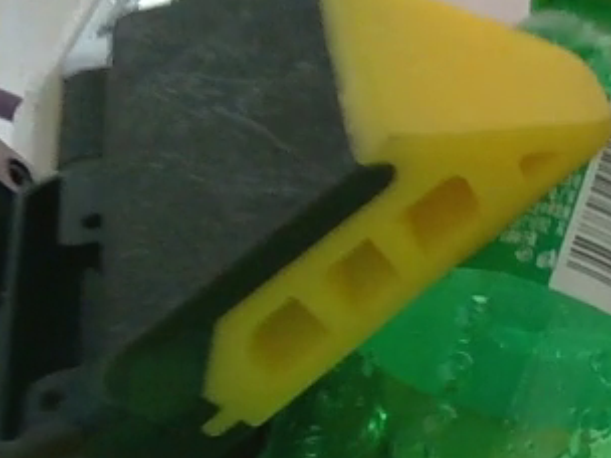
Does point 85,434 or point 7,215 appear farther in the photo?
point 7,215

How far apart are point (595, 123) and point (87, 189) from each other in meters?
0.063

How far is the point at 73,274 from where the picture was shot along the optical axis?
0.356 ft

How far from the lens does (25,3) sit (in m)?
0.577

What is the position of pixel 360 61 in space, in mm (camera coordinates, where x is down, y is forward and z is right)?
(-18, 85, 6)

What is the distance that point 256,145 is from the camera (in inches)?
3.36

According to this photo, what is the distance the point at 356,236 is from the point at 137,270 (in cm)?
2.2

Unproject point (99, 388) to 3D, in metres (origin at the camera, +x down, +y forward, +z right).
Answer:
(0.016, 0.081, -0.020)

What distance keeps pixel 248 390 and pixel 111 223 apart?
0.076 feet

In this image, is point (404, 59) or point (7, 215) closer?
point (404, 59)

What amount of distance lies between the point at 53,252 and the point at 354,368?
42 millimetres

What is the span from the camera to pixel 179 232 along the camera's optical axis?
0.084m

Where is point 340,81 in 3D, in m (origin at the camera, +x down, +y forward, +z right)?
(-0.015, 0.085, 0.004)

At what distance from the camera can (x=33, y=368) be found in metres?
0.096

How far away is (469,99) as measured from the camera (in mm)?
85

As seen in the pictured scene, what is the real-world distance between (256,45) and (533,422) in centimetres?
5.5

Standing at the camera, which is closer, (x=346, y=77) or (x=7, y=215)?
(x=346, y=77)

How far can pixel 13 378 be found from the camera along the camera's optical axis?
9.3cm

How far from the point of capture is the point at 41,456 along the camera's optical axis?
0.278ft

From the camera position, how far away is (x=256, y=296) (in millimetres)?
81
